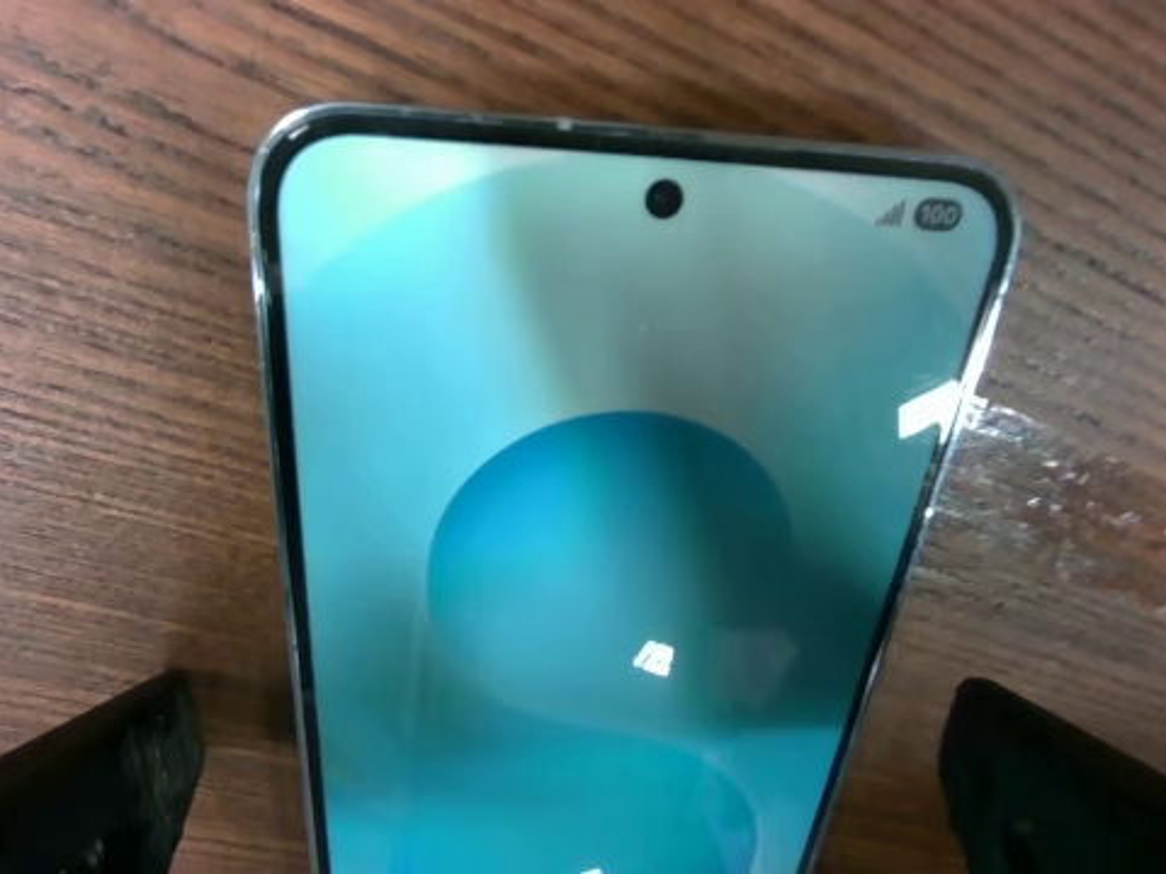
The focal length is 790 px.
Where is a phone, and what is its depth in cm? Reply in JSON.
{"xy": [625, 331], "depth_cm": 7.3}
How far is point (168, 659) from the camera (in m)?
0.093
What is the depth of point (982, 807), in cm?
8.6
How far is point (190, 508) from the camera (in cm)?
8.5
